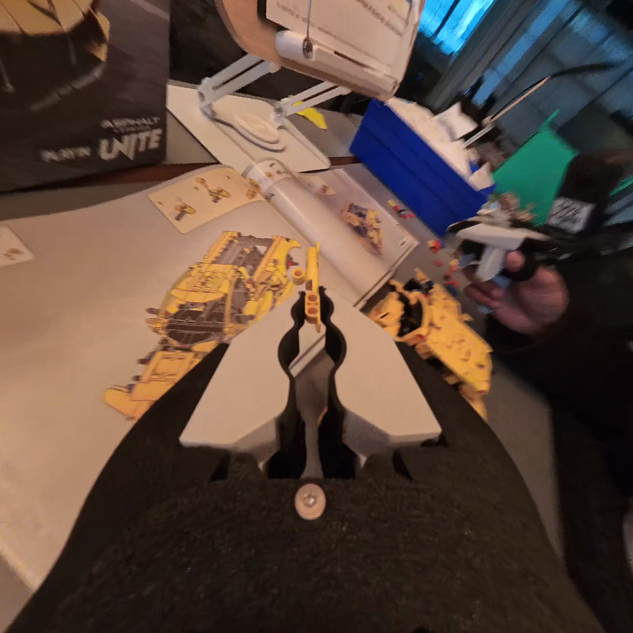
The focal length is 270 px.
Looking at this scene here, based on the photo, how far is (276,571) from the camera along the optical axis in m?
0.042

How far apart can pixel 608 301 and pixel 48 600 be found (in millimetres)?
1445

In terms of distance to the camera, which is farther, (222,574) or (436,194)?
(436,194)

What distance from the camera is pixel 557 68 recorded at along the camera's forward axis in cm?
472.9

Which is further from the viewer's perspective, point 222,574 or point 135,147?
point 135,147

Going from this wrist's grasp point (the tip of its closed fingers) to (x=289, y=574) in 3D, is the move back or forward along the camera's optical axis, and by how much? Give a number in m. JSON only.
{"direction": "back", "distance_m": 0.111}

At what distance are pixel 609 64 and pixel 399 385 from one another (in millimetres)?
1857

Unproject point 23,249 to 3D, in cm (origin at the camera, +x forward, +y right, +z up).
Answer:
(15.9, -17.6, 4.0)

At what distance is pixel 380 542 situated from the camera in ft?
0.147

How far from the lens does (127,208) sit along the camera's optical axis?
205 millimetres

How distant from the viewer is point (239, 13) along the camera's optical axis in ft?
0.610

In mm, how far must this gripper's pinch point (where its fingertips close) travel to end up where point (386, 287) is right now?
212

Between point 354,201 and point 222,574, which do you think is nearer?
point 222,574

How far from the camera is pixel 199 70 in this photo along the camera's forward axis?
1.772 meters

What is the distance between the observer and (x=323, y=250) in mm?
281

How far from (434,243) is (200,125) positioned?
0.411m

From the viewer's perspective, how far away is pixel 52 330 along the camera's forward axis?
0.146m

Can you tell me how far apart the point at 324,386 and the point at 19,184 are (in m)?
0.251

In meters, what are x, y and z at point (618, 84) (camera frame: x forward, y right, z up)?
(4.363, 4.959, 3.816)

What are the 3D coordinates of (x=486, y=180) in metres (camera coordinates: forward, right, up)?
(0.476, 0.305, 0.243)

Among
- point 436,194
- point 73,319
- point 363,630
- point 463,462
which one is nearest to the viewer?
point 363,630

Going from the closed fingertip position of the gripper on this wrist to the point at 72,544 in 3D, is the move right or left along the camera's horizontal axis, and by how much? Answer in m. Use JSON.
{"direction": "left", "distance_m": 0.044}

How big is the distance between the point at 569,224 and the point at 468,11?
7.189 metres

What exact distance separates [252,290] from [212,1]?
11.557ft

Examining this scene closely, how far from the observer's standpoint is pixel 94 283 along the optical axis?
0.169m

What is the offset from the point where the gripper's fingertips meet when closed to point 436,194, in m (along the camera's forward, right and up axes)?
(0.345, 0.224, 0.214)

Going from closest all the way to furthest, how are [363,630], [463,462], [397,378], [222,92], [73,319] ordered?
[363,630] < [463,462] < [397,378] < [73,319] < [222,92]
